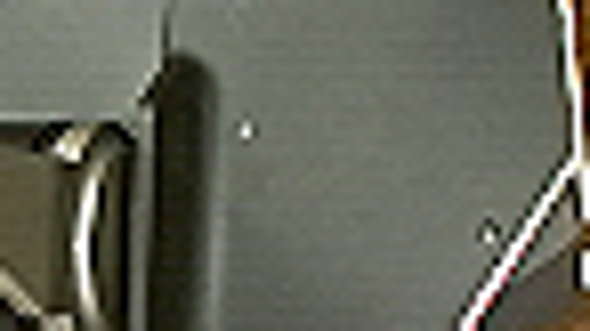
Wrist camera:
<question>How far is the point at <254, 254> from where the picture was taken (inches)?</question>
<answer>16.2</answer>
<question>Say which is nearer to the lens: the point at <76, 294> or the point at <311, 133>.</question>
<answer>point at <76, 294></answer>
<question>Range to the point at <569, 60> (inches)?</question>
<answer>16.3</answer>
